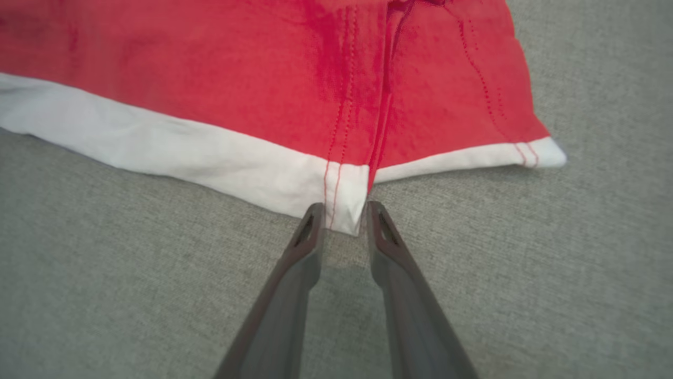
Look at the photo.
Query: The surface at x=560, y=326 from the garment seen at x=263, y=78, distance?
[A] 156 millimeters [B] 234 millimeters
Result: [A] 156 millimeters
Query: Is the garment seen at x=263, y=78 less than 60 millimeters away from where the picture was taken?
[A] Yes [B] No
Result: [B] No
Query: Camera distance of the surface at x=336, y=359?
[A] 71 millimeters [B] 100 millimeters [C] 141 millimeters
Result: [B] 100 millimeters
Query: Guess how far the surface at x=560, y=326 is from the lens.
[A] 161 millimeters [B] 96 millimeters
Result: [B] 96 millimeters
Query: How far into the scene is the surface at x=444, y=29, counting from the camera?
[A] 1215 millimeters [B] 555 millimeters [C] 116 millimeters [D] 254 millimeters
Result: [C] 116 millimeters
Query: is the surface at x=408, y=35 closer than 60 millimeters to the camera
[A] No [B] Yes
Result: [A] No
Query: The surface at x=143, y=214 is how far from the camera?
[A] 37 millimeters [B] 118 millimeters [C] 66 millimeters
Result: [B] 118 millimeters
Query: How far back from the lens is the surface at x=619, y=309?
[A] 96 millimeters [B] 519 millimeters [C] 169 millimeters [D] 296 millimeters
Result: [A] 96 millimeters
